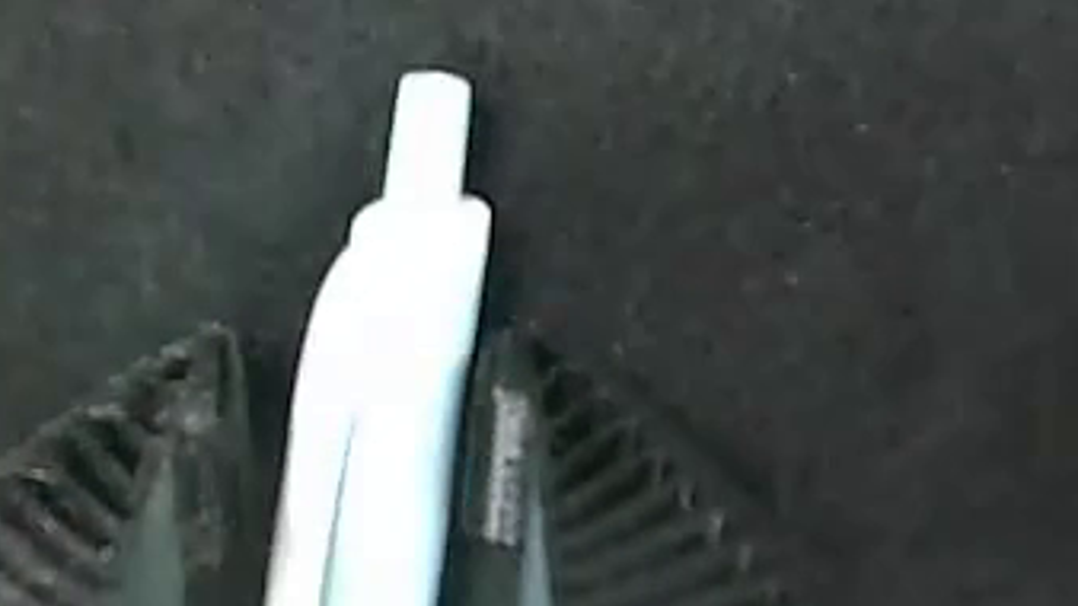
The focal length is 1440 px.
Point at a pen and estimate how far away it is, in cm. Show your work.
Location: (371, 457)
Endpoints: (280, 508), (444, 532)
Span in pixels = sqrt((444 - 280)^2 + (532 - 508)^2) = 166 px
Real span ≈ 1.4 cm
Distance from the camera = focal length * real span / span in pixels = 1440 * 1.4 / 166 = 12.1 cm
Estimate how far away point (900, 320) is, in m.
0.126
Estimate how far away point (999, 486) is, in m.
0.129
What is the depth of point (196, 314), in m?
0.130
